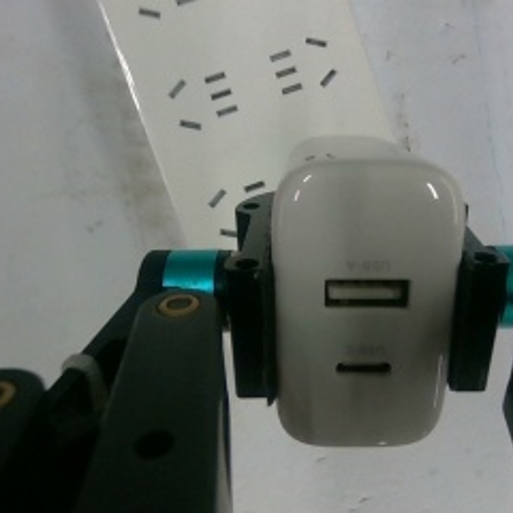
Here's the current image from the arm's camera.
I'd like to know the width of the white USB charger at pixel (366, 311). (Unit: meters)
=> About 0.033 m
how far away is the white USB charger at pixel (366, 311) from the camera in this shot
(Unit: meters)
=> About 0.089 m
